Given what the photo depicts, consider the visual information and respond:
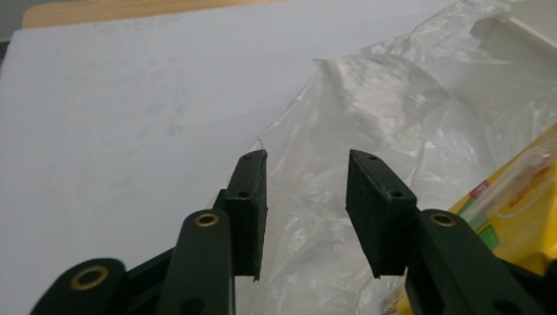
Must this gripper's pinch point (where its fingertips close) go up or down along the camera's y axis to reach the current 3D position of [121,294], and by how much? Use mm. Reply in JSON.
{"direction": "down", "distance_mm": 19}

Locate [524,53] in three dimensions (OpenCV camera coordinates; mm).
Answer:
(187, -80, 215)

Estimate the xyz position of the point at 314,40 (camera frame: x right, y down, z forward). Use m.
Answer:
(0.040, -0.133, 0.321)

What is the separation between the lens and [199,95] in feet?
0.817

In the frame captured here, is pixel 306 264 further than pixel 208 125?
No

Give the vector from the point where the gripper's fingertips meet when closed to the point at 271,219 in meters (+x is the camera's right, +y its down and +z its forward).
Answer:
(-0.014, 0.032, 0.067)

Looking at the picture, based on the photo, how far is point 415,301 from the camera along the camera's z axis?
0.067 m

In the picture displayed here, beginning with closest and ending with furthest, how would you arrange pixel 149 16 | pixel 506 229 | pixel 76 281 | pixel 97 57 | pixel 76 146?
1. pixel 76 281
2. pixel 506 229
3. pixel 76 146
4. pixel 97 57
5. pixel 149 16

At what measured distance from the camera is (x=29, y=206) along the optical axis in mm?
174

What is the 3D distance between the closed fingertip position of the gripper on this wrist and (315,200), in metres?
0.082

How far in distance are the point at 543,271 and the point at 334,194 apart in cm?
13.5

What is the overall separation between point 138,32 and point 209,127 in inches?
6.37

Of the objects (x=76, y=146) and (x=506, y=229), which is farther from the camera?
(x=76, y=146)

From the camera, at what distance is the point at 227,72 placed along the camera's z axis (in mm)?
272

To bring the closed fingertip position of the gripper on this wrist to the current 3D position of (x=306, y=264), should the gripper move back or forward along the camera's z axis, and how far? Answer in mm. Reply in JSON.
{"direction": "forward", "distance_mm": 51}

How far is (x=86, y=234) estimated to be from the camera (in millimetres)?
167

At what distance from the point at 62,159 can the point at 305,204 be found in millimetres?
171

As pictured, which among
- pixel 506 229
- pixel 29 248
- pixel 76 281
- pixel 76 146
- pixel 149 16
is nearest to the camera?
pixel 76 281

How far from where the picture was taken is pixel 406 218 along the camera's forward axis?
74 millimetres

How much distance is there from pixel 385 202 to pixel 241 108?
188 mm

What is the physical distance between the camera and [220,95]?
25.1cm

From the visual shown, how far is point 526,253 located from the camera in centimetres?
6.4

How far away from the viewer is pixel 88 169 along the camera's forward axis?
19.4 centimetres

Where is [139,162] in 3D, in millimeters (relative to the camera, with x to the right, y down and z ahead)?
(-98, 3, 201)

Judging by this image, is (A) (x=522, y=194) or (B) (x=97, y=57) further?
(B) (x=97, y=57)

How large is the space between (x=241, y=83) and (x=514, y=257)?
236 millimetres
